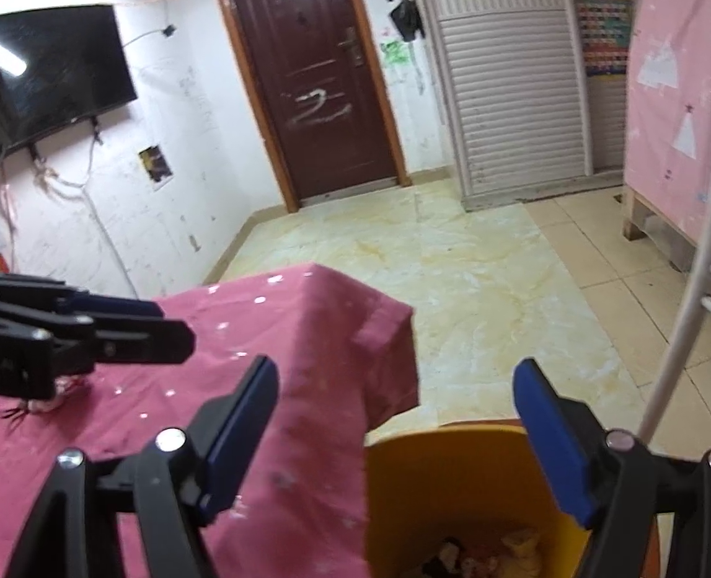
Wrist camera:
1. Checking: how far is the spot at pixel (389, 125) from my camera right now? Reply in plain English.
It's 2.29 m away.
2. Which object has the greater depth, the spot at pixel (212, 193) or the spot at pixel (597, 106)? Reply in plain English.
That's the spot at pixel (212, 193).
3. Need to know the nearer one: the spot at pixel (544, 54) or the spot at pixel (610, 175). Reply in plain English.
The nearer one is the spot at pixel (544, 54).
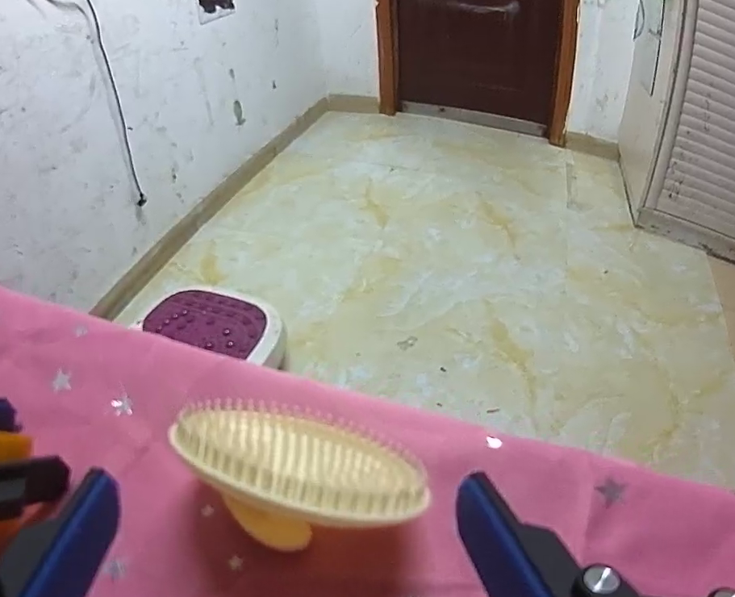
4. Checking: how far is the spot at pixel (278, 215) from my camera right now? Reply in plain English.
It's 1.66 m away.
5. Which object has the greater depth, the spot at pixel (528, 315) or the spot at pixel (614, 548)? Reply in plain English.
That's the spot at pixel (528, 315).
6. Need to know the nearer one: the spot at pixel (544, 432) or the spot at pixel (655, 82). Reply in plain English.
The nearer one is the spot at pixel (544, 432).
